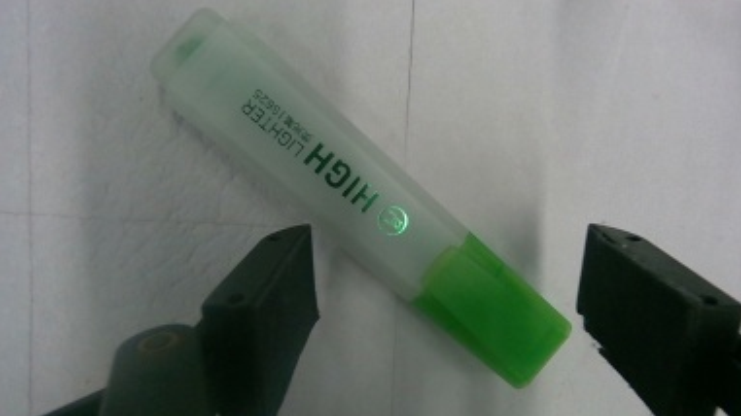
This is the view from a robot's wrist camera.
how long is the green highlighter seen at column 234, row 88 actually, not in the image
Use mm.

Approx. 120 millimetres.

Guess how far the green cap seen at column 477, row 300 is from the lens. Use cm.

Approx. 10.8 centimetres.

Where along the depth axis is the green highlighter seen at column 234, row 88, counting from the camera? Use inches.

Approx. 3.7 inches.

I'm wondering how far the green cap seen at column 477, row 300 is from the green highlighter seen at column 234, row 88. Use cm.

Approx. 7.6 centimetres.

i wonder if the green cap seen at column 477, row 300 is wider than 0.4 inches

Yes.

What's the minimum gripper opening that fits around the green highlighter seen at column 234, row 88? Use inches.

Approx. 0.9 inches.

